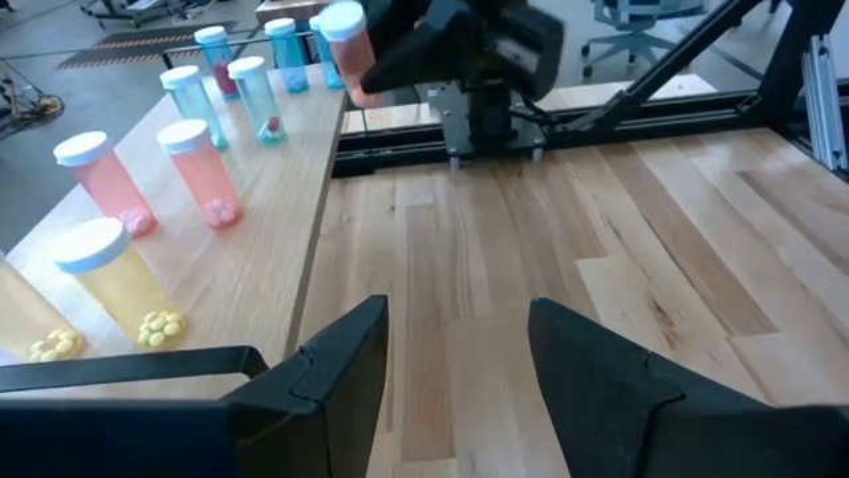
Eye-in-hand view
gripper translation to the pink-red medicine bottle at (84, 153): 0.196 m to the left; 0.022 m up; 0.135 m forward.
